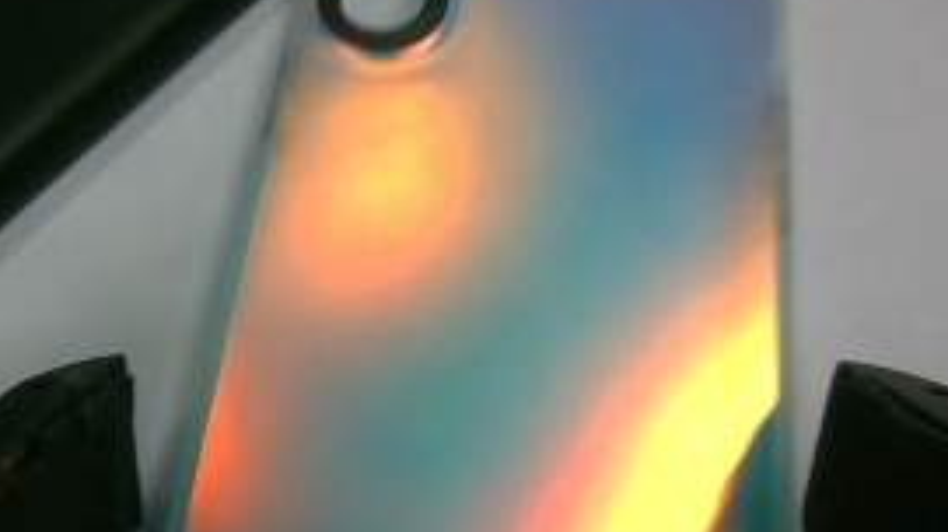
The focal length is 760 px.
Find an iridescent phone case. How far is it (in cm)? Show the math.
Pixel: (484, 404)
Endpoints: (201, 367), (781, 367)
Size in pixels = 781 - 201 = 580 px
True size ≈ 8.1 cm
Distance from the camera = focal length * true size / size in pixels = 760 * 8.1 / 580 = 10.6 cm
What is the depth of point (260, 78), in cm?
11.9
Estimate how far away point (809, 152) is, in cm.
11.7
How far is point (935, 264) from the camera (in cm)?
11.2
